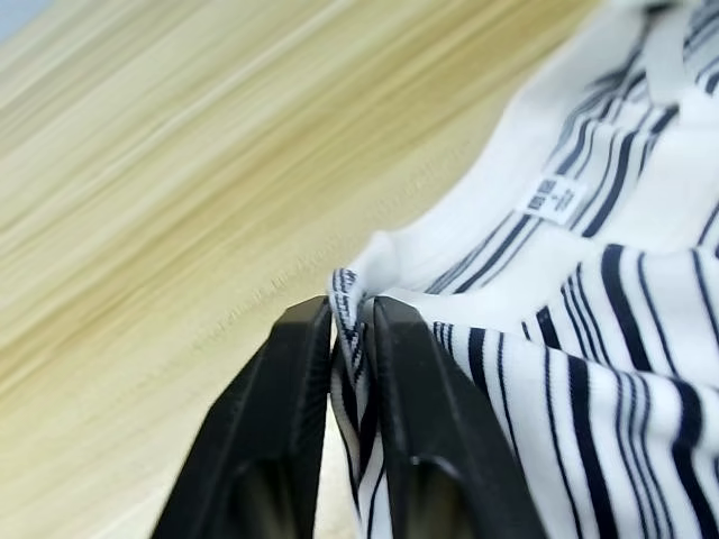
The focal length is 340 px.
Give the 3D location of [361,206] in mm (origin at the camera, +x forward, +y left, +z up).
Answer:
(147, 0, 36)

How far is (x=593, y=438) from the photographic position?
0.081m

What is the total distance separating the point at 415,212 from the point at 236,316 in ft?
0.282

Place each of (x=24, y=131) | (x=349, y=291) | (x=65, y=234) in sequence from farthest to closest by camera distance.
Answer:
(x=24, y=131)
(x=65, y=234)
(x=349, y=291)

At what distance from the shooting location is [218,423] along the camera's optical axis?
5.7cm

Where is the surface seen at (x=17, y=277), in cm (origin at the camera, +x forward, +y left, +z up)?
(20.9, 21.4, 0.7)

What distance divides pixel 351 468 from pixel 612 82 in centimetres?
16.9

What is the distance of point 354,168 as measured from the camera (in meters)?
0.157

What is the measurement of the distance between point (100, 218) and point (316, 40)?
171 millimetres

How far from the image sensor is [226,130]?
20.2 cm

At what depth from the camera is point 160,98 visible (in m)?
0.245

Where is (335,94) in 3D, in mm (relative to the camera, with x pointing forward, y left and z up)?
(184, 14, 104)

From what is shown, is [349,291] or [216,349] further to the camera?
[216,349]

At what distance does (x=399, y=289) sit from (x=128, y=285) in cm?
14.3

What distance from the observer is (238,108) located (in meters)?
0.207

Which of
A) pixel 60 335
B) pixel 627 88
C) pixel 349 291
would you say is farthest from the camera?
pixel 60 335

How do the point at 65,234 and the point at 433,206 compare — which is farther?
the point at 65,234

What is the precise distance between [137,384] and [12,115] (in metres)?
0.388

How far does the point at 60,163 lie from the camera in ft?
0.830

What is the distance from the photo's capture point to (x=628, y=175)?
114mm

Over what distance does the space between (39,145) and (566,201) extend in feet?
1.263

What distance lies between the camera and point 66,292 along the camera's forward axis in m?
0.187

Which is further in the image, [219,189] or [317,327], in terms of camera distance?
[219,189]
